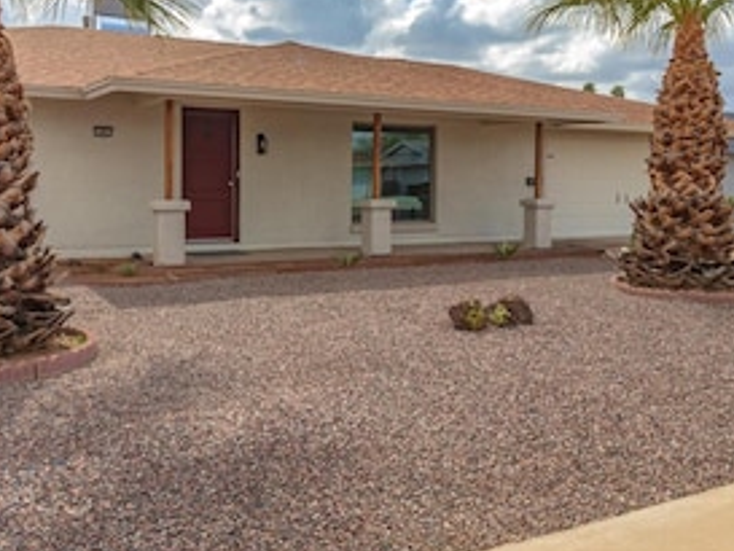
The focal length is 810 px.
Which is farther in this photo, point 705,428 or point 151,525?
point 705,428

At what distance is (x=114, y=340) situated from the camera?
719 centimetres

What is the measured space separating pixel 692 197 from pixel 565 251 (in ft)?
17.7

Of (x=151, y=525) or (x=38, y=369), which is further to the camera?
(x=38, y=369)

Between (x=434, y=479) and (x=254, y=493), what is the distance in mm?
892

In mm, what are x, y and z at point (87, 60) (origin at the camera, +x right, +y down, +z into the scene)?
(-4812, -3701, 13524)

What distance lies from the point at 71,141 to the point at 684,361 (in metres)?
9.62

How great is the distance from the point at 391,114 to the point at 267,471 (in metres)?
10.6

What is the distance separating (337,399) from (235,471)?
1394 millimetres

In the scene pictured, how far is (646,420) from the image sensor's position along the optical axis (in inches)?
202

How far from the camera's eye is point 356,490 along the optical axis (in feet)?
12.9

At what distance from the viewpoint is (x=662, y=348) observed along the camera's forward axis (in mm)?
7166

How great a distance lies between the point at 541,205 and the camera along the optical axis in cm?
1532

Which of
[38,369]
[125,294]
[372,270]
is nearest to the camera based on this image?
[38,369]

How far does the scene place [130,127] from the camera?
12.8 m

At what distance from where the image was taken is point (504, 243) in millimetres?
15780

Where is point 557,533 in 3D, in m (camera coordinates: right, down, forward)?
(0.81, 1.09, 3.54)

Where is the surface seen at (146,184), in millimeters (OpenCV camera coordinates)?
(-3625, -1512, 13084)

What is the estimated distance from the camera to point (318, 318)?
8.26 metres

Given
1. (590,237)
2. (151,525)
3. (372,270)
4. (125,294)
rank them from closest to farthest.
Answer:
(151,525) < (125,294) < (372,270) < (590,237)

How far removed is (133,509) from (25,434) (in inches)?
53.4

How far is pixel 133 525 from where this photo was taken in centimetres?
349

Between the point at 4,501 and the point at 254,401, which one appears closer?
the point at 4,501
